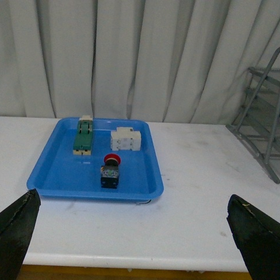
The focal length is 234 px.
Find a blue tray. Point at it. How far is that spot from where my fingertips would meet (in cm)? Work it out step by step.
Where the fingertips would meet: pixel (129, 192), depth ≈ 10.2 cm
Blue tray: pixel (62, 175), depth ≈ 51.6 cm
Forward = object depth - fingertip depth = 51.6 - 10.2 = 41.4 cm
Right of the fingertips ≈ -11.1 cm
Down from the fingertips ≈ 4.9 cm
Total distance = sqrt(forward^2 + right^2 + down^2) = sqrt(41.4^2 + (-11.1)^2 + 4.9^2) = 43.1 cm
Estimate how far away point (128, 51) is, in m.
0.62
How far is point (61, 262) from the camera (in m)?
0.35
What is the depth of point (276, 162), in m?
0.58
